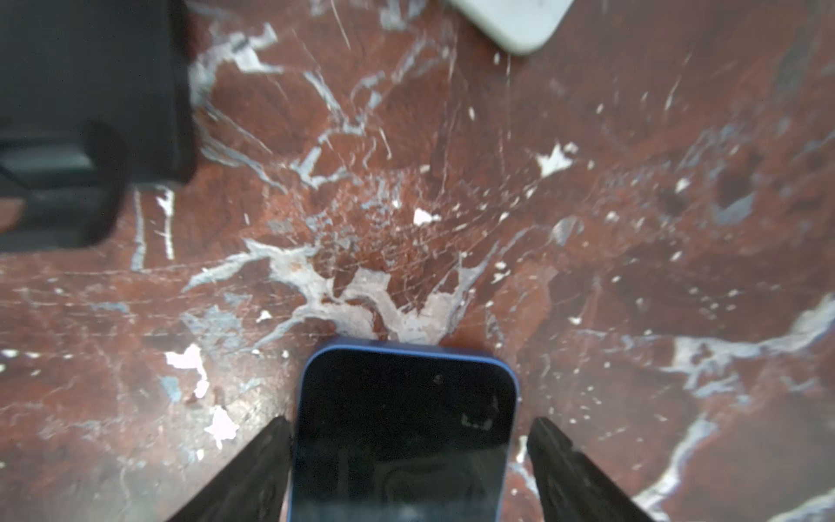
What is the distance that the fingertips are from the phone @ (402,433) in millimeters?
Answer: 3 millimetres.
